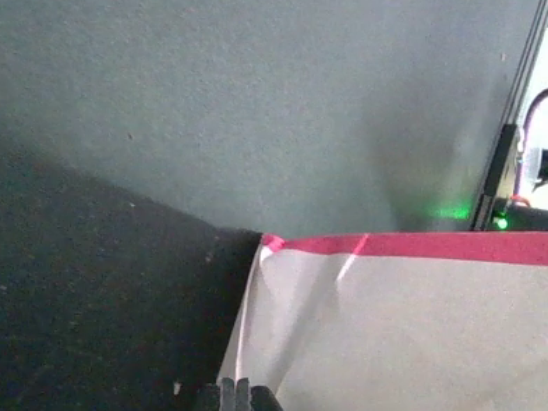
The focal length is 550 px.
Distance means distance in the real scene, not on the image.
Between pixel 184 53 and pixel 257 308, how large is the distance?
67 mm

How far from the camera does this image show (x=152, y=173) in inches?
4.31

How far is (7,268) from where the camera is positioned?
3.29 inches

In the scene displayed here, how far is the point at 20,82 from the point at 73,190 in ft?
0.067

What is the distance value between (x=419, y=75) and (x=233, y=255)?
153 millimetres

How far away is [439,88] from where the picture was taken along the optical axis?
0.289 metres

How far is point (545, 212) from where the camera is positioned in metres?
0.415

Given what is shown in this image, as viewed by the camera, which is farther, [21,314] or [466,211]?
[466,211]

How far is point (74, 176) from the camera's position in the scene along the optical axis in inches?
3.64

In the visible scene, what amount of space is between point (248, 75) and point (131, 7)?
0.042 m

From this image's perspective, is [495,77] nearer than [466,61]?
No

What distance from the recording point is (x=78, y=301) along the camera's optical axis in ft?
0.320

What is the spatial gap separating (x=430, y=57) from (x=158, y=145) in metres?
0.190

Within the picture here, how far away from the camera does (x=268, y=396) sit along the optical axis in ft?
0.282

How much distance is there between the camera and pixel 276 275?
0.143m

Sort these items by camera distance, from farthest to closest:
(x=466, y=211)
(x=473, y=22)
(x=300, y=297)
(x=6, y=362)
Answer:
(x=466, y=211) > (x=473, y=22) > (x=300, y=297) > (x=6, y=362)

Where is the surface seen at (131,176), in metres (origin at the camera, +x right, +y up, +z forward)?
(-0.028, 0.006, 0.104)

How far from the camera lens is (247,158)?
0.140m

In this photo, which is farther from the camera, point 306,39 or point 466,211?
point 466,211

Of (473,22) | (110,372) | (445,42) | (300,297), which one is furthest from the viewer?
(473,22)

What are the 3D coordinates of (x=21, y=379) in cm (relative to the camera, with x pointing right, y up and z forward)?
(-4.3, -3.0, 8.9)

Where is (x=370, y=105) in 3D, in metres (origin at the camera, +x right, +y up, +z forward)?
(0.035, 0.037, 0.207)
